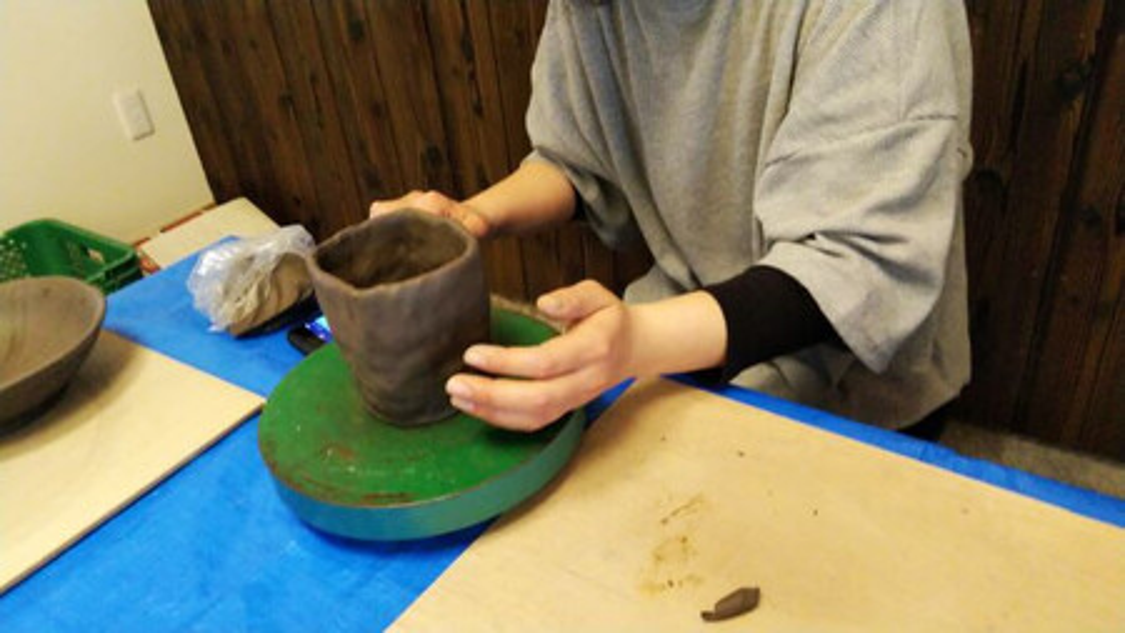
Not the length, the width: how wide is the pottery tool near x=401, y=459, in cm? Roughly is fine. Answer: Around 20 cm, I'd say.
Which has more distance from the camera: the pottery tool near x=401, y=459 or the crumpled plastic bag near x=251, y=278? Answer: The crumpled plastic bag is further away.
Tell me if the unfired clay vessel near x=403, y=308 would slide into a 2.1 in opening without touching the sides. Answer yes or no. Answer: No
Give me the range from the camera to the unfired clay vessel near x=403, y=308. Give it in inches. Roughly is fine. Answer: Estimated at 25 in.
